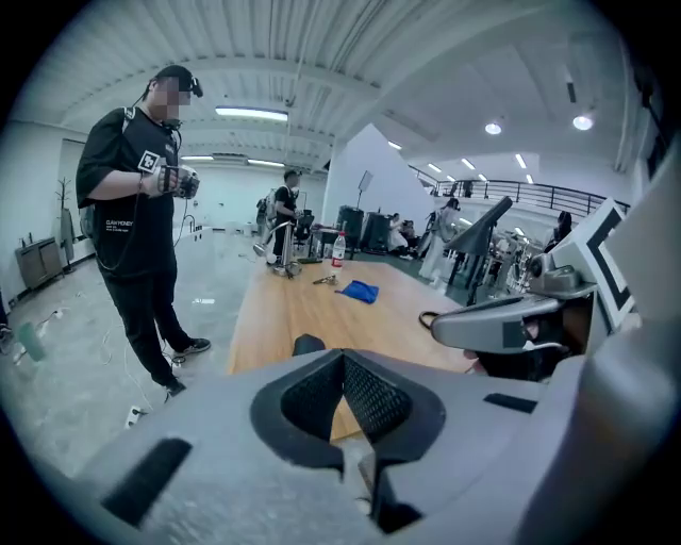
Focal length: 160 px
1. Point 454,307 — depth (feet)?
Somewhere near 2.4 feet.
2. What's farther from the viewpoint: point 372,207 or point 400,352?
Point 372,207 is the farther one.
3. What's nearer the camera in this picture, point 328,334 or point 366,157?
Point 328,334.
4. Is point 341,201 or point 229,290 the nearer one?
Point 229,290 is closest.
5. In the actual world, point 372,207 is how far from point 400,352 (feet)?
It comes to 13.1 feet.
